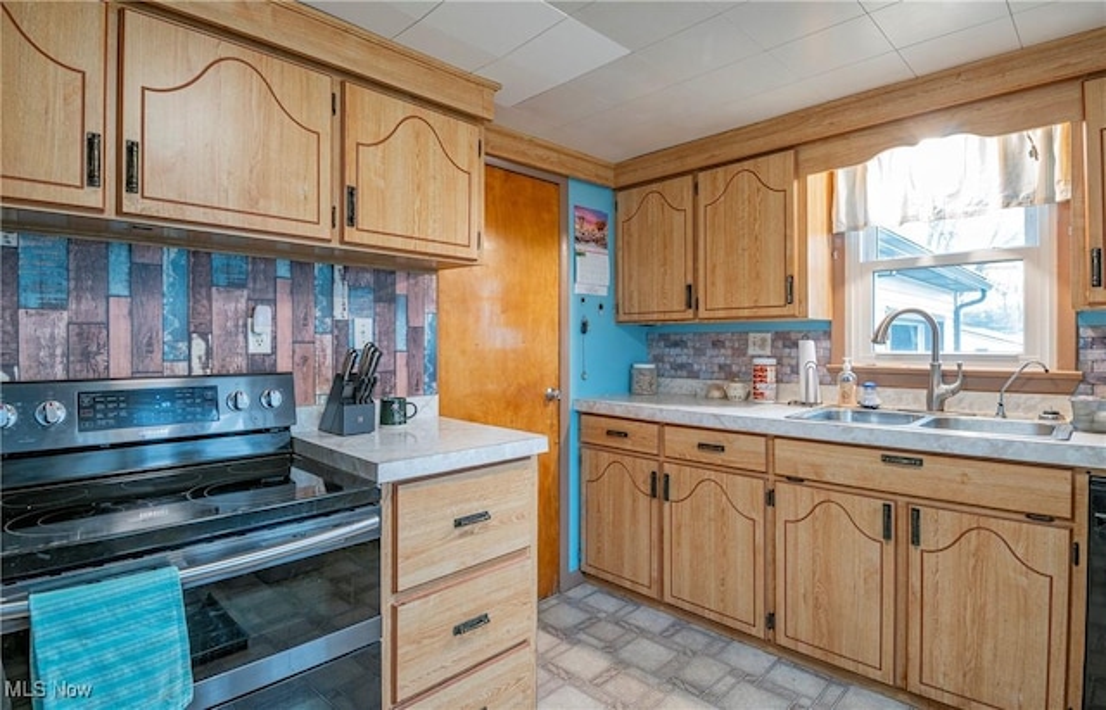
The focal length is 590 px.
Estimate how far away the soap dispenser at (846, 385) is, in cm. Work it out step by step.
Endpoints: (847, 357), (847, 407)
True size ~ 21.9 cm
Apparent size = 407 - 357 = 50 px
Distance from the camera = focal length * true size / apparent size = 590 * 21.9 / 50 = 258.4 cm
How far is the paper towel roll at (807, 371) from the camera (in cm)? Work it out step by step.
Endpoints: (806, 339), (810, 404)
True size ~ 30.6 cm
Apparent size = sqrt((810 - 806)**2 + (404 - 339)**2) = 65 px
Distance from the camera = focal length * true size / apparent size = 590 * 30.6 / 65 = 277.8 cm
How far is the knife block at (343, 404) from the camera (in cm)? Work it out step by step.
Endpoints: (342, 374), (343, 437)
True size ~ 20.7 cm
Apparent size = sqrt((343 - 342)**2 + (437 - 374)**2) = 63 px
Distance from the camera = focal length * true size / apparent size = 590 * 20.7 / 63 = 193.9 cm
